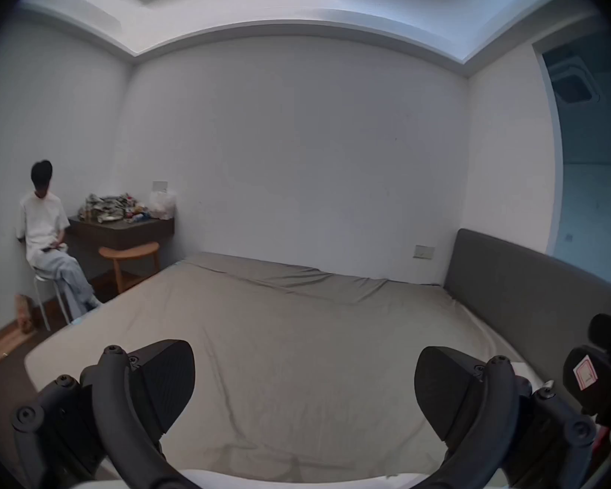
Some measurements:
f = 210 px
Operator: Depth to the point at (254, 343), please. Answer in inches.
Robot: 27.5
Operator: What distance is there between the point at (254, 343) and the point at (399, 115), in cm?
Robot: 167.0
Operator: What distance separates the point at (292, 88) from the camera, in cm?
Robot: 128.3
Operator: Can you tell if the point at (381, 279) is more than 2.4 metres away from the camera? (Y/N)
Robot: N
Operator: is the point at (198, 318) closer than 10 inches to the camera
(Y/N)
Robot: N
